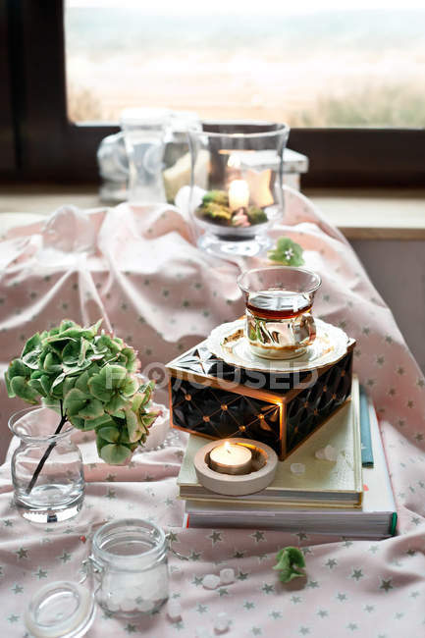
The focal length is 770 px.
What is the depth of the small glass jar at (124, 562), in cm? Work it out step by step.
Endpoints: (129, 518), (129, 618)
Real span ≈ 9.8 cm
Span in the image = 618 - 518 = 100 px
Distance from the camera = focal length × real span / span in the image = 770 × 9.8 / 100 = 75.5 cm
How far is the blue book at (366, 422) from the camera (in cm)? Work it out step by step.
Endpoints: (362, 388), (365, 468)
Real span ≈ 10.8 cm
Span in the image = √((365 - 362)² + (468 - 388)²) = 80 px
Distance from the camera = focal length × real span / span in the image = 770 × 10.8 / 80 = 104.0 cm
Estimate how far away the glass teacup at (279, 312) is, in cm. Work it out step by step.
Endpoints: (280, 265), (281, 359)
Real span ≈ 11.7 cm
Span in the image = √((281 - 280)² + (359 - 265)²) = 94 px
Distance from the camera = focal length × real span / span in the image = 770 × 11.7 / 94 = 95.8 cm
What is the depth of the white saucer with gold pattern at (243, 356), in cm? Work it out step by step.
Endpoints: (205, 343), (352, 345)
Real span ≈ 18.9 cm
Span in the image = √((352 - 205)² + (345 - 343)²) = 147 px
Distance from the camera = focal length × real span / span in the image = 770 × 18.9 / 147 = 99.0 cm
